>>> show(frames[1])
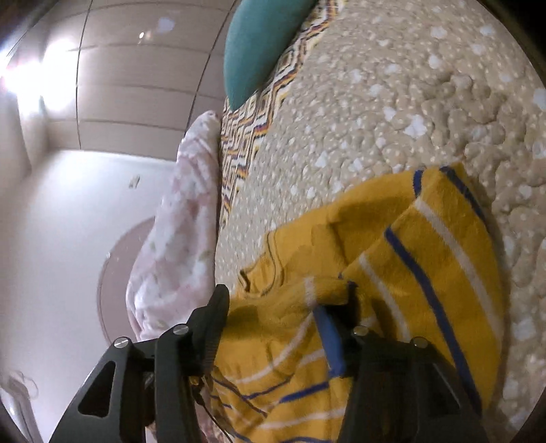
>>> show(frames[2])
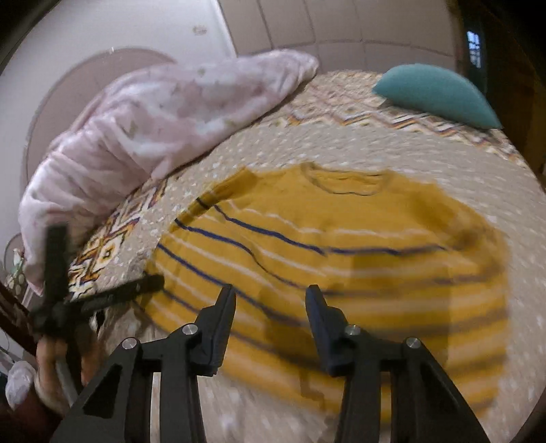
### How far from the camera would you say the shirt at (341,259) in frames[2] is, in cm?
17.7

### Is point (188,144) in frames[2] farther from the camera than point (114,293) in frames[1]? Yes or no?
no

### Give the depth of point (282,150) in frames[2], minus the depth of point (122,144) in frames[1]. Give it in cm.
-130.3

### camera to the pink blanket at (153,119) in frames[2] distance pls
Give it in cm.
38.5

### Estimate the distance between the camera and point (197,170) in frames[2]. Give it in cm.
42.7

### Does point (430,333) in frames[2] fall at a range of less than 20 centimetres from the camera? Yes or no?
yes

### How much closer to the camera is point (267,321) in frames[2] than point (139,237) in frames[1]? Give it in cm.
130.4

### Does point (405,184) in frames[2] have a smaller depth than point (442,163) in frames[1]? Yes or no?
no

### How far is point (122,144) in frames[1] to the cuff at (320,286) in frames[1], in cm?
246.7

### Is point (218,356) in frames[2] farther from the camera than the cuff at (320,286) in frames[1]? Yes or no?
no

